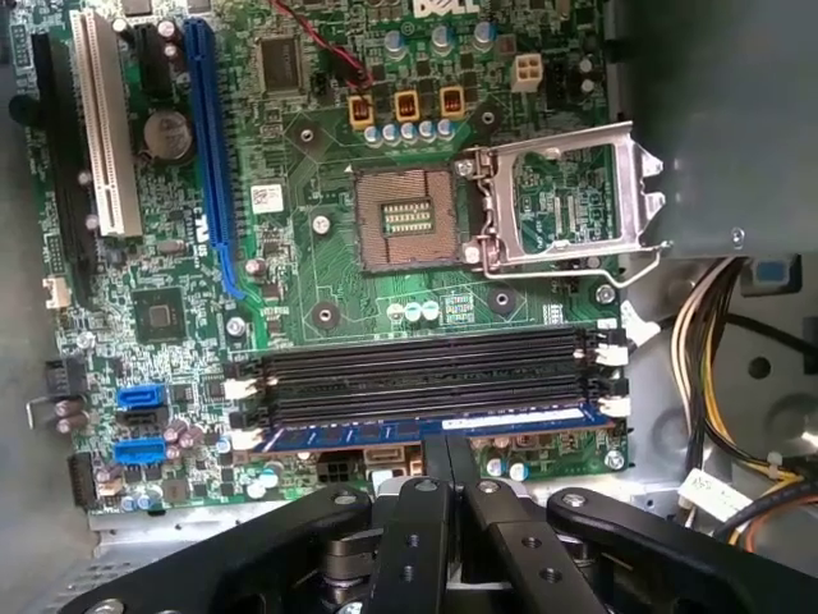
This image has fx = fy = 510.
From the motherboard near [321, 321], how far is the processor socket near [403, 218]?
About 0.055 metres

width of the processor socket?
About 0.040 metres

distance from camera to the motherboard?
About 0.214 metres

